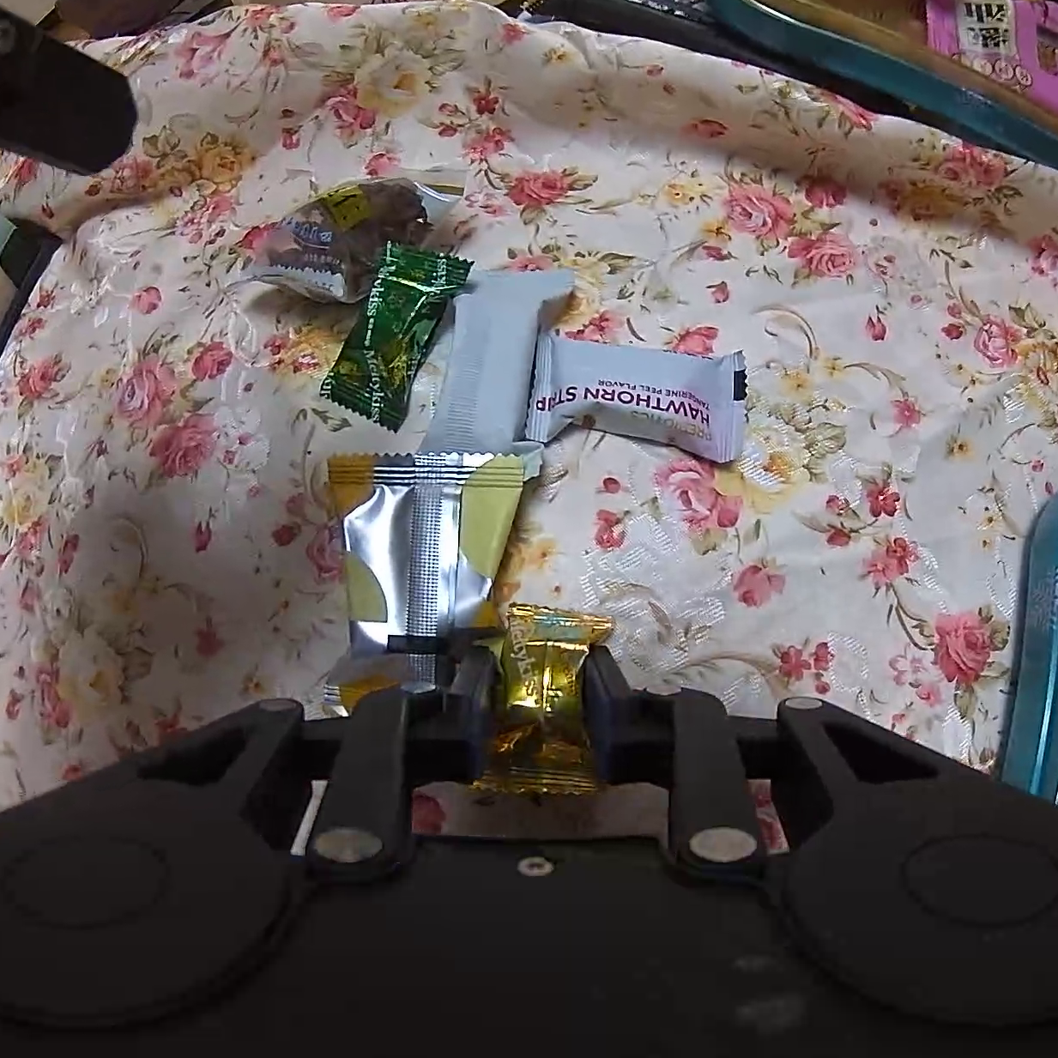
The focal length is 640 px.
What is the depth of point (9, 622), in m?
0.185
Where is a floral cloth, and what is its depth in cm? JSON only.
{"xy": [954, 323], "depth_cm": 19.1}
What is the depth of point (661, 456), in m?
0.185
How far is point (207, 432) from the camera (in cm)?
20.3
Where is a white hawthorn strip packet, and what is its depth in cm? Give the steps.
Location: (683, 401)
Endpoints: (533, 386), (744, 409)
Apparent span = sqrt((744 - 533)**2 + (409 - 386)**2) = 212 px
Real span ~ 6.2 cm
Distance from the camera = focal length * real span / apparent span = 640 * 6.2 / 212 = 18.7 cm
